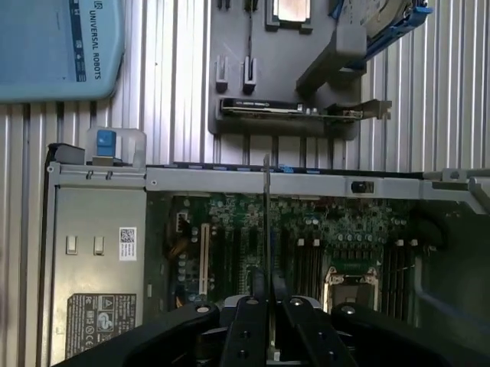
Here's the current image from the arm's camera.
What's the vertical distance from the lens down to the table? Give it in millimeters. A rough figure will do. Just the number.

405

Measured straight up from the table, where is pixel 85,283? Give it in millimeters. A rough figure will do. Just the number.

166

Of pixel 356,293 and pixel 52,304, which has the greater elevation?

pixel 52,304

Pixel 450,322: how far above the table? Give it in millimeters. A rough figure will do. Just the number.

85

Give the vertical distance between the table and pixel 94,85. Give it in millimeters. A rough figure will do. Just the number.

32

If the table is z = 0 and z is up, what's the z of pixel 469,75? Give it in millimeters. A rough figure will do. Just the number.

0

